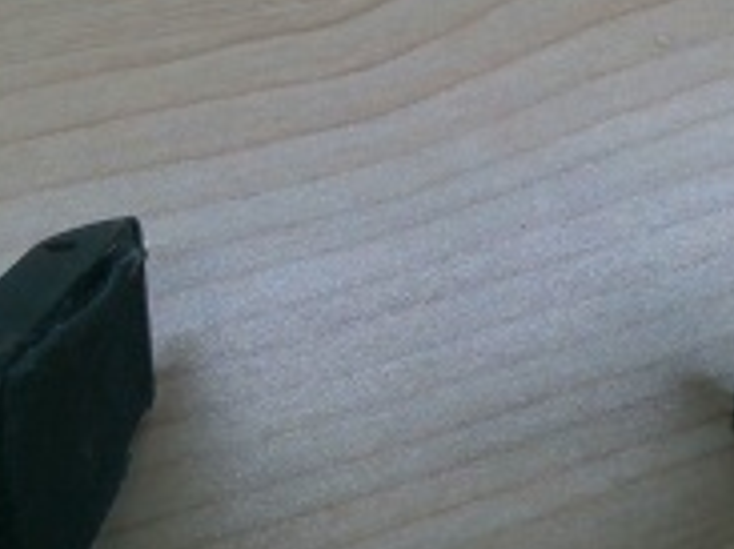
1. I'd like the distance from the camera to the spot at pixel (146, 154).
I'd say 12.1 centimetres.
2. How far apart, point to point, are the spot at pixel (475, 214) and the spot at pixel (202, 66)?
About 4.7 centimetres.
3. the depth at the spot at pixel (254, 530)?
Somewhere near 9.9 centimetres.
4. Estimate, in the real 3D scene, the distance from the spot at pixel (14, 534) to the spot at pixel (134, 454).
About 3.8 centimetres.
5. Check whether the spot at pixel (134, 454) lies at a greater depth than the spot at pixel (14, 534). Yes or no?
Yes.
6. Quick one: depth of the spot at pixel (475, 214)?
About 11.7 centimetres.
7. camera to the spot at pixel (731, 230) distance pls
It's 11.6 centimetres away.
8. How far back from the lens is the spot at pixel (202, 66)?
That's 12.8 centimetres.
